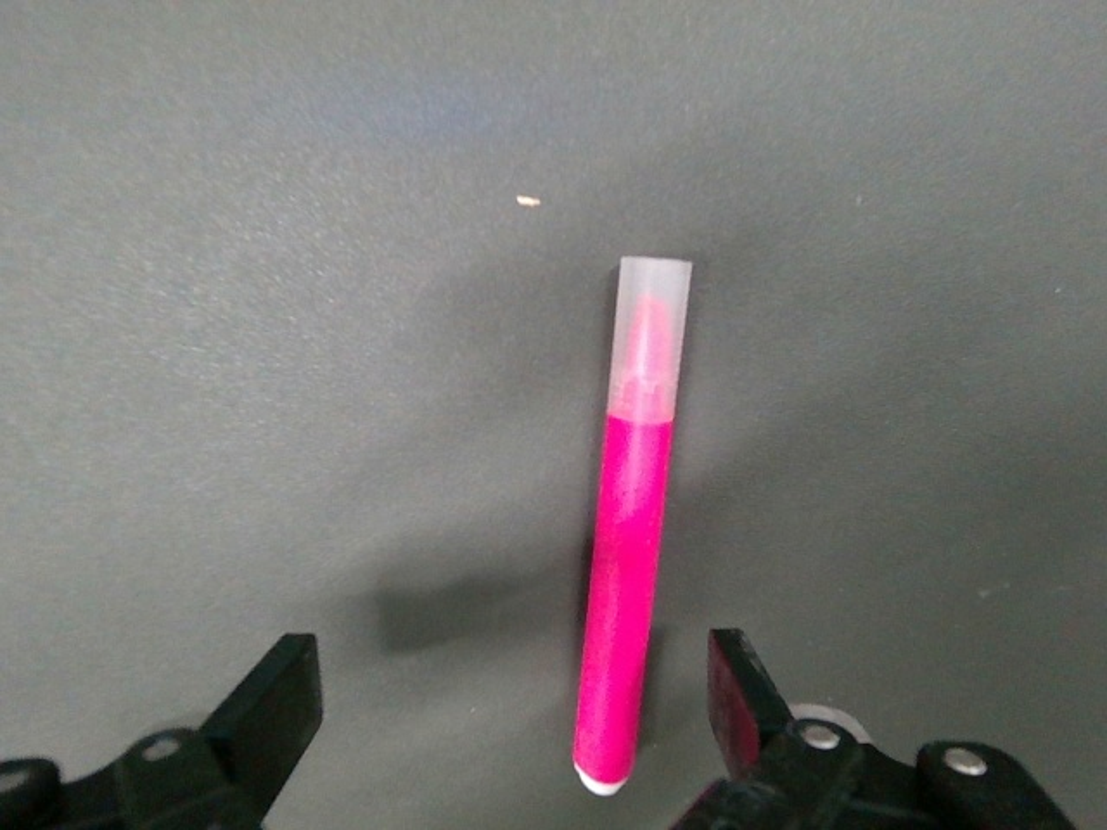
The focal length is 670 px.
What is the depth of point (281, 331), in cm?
15.3
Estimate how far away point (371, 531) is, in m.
0.165
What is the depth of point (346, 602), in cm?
16.8
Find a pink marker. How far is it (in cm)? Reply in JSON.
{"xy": [651, 306], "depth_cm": 15.0}
